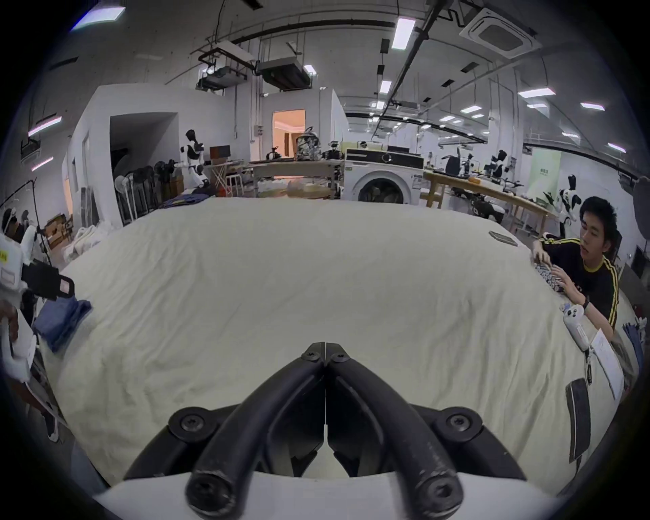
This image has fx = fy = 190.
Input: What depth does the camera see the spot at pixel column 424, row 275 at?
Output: about 382 mm
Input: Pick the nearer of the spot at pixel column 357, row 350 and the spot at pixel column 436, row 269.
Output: the spot at pixel column 357, row 350
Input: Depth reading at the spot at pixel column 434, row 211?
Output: about 864 mm
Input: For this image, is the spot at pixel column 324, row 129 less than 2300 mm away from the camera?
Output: no
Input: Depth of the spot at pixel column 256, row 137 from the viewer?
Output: about 5207 mm
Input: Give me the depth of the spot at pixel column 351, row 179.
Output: about 1347 mm
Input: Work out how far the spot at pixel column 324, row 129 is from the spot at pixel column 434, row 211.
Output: about 5903 mm
